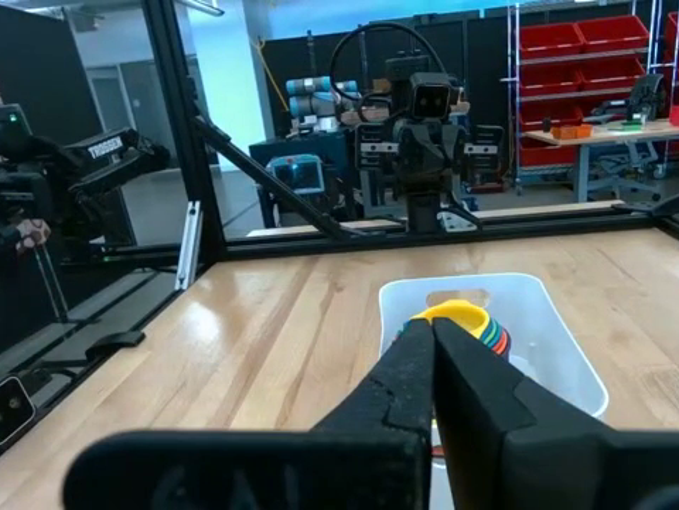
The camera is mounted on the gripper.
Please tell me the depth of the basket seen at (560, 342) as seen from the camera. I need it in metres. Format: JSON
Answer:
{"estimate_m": 0.3}
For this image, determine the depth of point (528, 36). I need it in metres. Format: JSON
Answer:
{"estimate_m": 3.7}
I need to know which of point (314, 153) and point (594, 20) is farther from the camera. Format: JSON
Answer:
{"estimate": "point (594, 20)"}
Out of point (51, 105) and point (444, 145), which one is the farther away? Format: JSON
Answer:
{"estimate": "point (51, 105)"}
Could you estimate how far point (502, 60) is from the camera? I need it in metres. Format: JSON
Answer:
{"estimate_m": 3.8}
